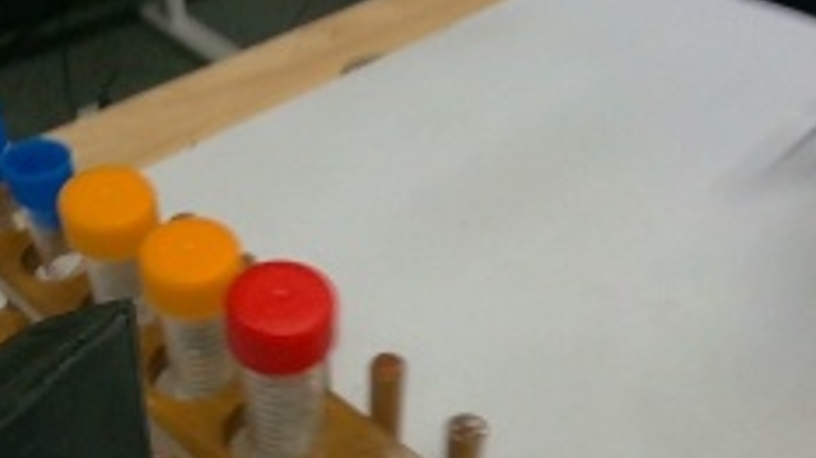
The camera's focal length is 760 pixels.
(1) How wide must the gripper open to fit around the red cap at pixel <281, 295>? [cm] Leave out the unit.
Solution: 1.9
(2) Which has more distance from the camera: the orange-capped tube at pixel <110, 204> or the red cap at pixel <281, 295>?
Solution: orange-capped tube
